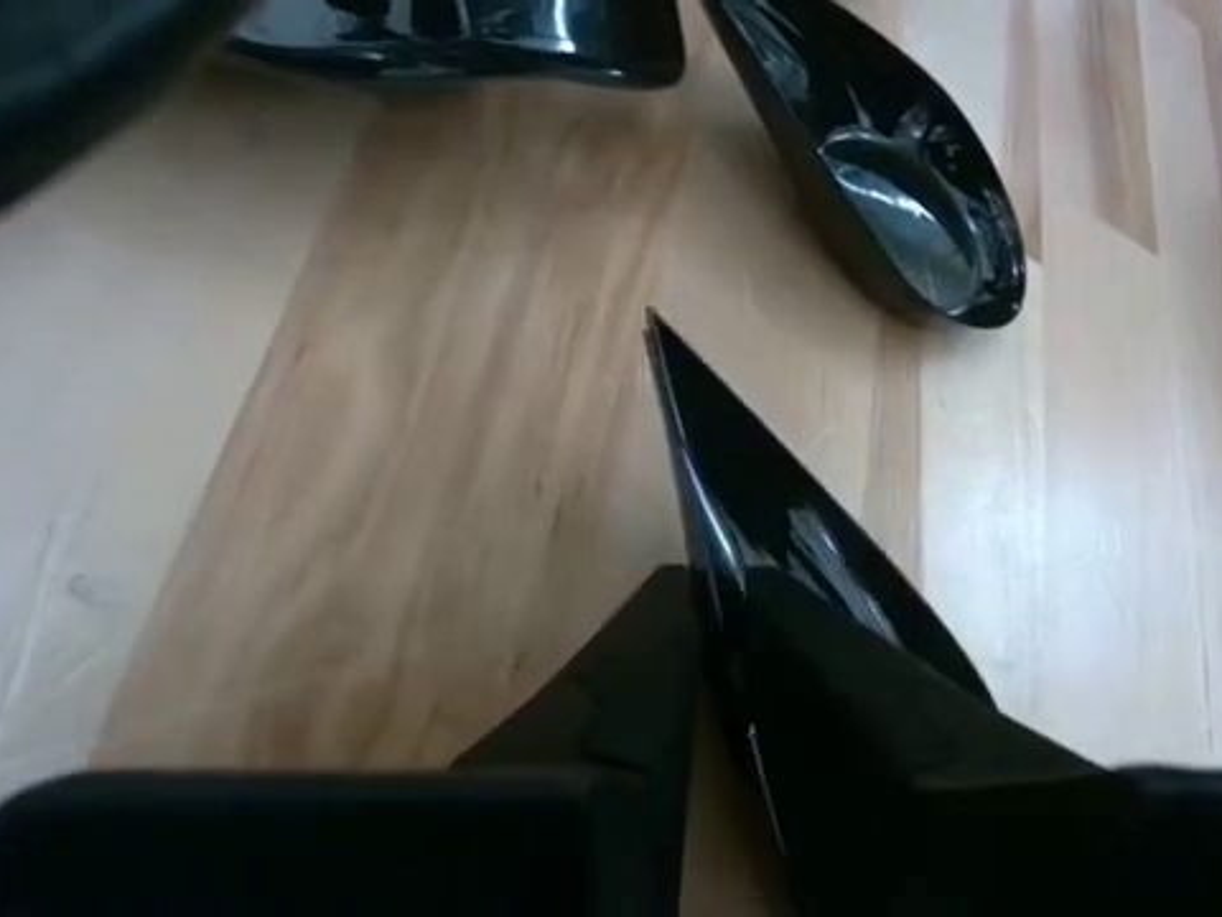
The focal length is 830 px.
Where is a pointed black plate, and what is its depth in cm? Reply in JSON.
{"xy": [604, 42], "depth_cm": 10.4}
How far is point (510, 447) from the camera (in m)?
0.103
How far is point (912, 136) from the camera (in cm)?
14.3
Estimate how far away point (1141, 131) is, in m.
0.207
